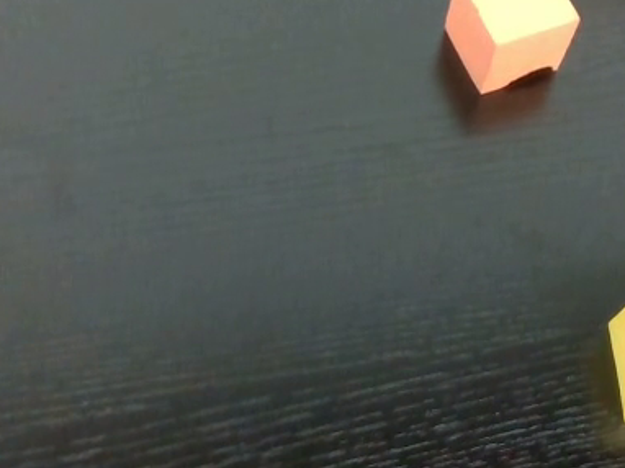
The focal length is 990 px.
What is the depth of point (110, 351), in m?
0.354
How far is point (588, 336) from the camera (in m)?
0.366
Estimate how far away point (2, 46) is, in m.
0.418
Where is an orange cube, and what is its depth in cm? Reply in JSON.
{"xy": [512, 20], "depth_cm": 39.1}
